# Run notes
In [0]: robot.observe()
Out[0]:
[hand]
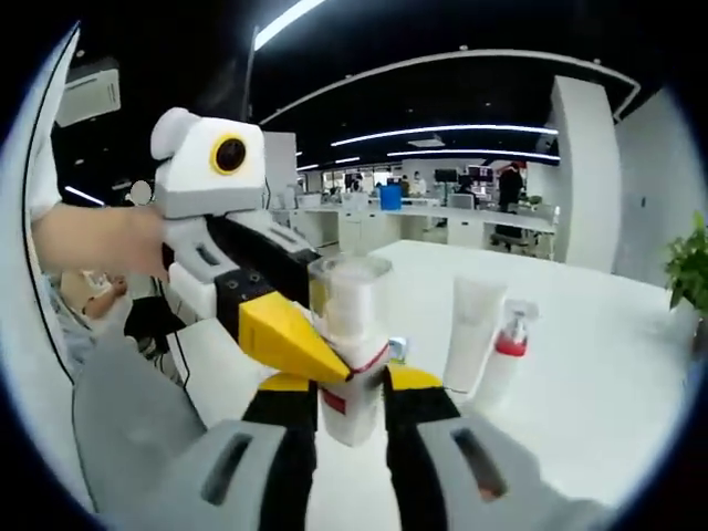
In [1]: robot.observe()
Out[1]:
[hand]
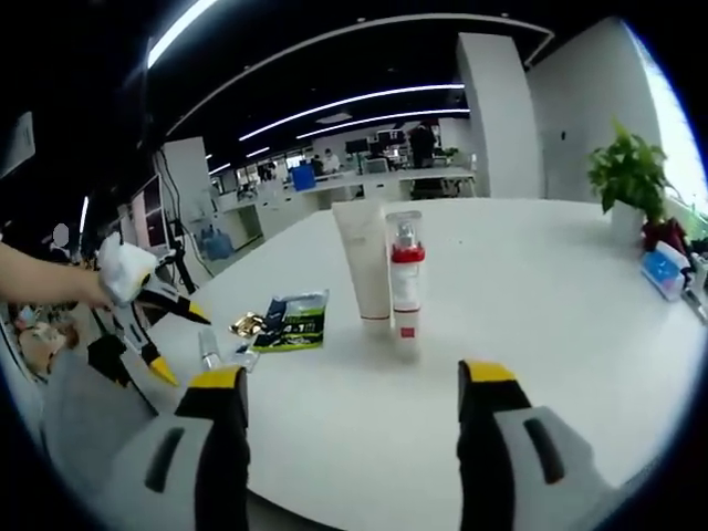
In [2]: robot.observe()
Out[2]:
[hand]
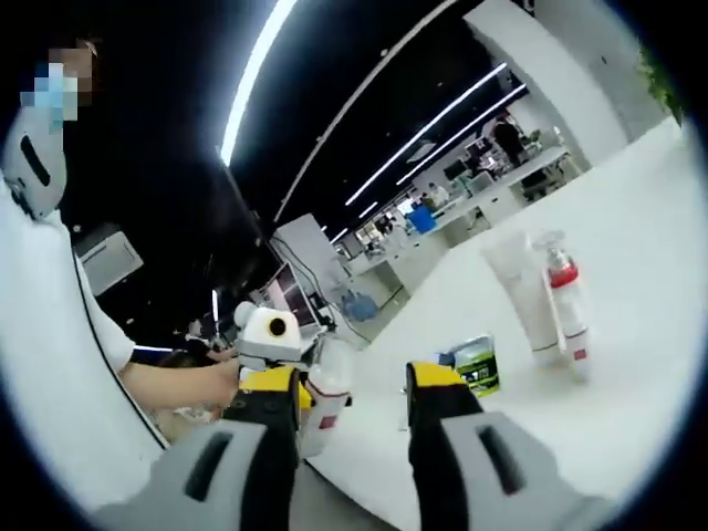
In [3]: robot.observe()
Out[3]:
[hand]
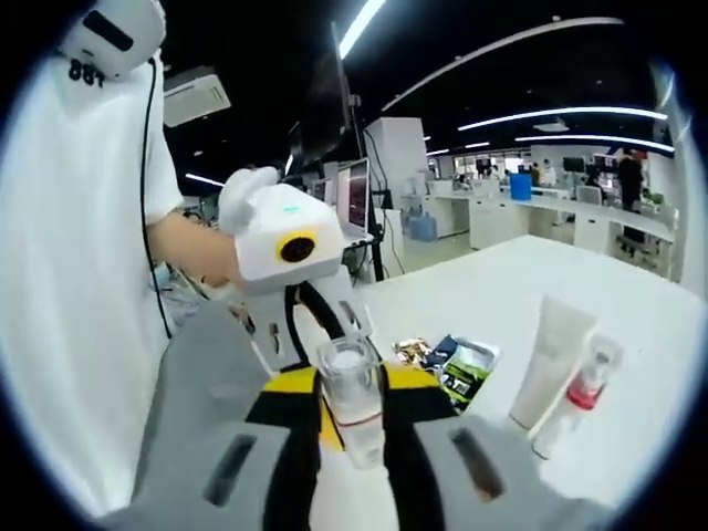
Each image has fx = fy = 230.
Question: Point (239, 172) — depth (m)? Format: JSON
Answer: {"estimate_m": 0.14}

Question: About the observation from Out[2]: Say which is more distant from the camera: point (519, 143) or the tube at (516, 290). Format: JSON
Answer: {"estimate": "point (519, 143)"}

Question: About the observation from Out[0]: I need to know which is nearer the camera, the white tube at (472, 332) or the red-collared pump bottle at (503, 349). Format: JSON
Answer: {"estimate": "red-collared pump bottle"}

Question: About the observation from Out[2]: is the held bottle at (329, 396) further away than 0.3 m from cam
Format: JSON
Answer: {"estimate": false}

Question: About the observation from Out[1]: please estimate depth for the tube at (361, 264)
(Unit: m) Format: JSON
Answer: {"estimate_m": 0.27}

